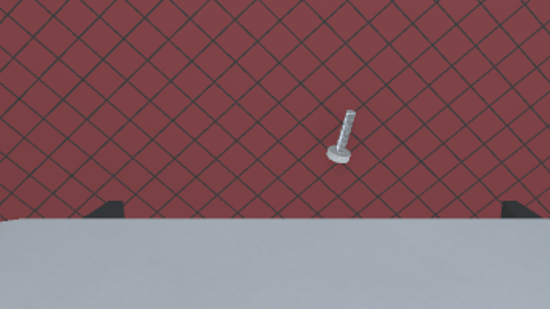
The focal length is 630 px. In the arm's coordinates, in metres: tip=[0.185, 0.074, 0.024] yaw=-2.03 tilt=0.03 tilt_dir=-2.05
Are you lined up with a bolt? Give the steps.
Bolt: at (342, 141)
Where the gripper would land: (309, 131)
Offset right in the picture ≈ 0.011 m
Offset up in the picture ≈ -0.001 m
Picture right, in the arm's axes = (cos(yaw), sin(yaw)) = (cos(-2.03), sin(-2.03)) = (-0.443, -0.896)
Picture up, in the arm's axes = (-sin(yaw), cos(yaw)) = (0.896, -0.443)
Move = offset right · picture right + offset up · picture up = 0.011 · (-0.443, -0.896) + (-0.001) · (0.896, -0.443) = (-0.006, -0.009) m
New position = tip + move = (0.185, 0.074) + (-0.006, -0.009) = (0.179, 0.065) m
Distance to move = √((-0.006)² + (-0.009)²) = 0.011 m
Lined up (within 0.02 m)? 0.011 < 0.02, so yes
